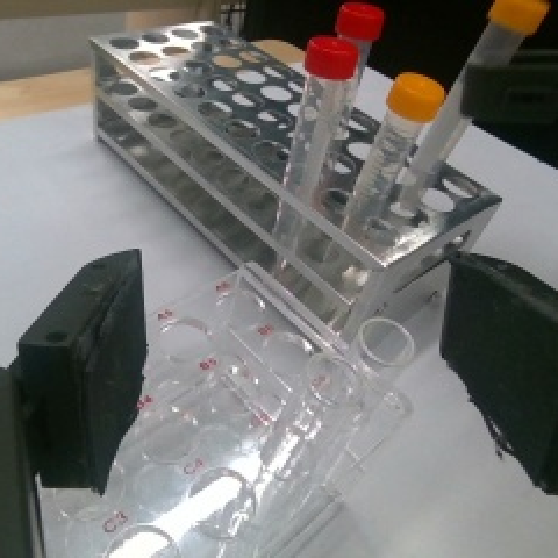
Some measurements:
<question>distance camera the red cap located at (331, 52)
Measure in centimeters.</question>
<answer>It's about 19.5 centimeters away.</answer>
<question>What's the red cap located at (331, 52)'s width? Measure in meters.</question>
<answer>0.020 meters</answer>
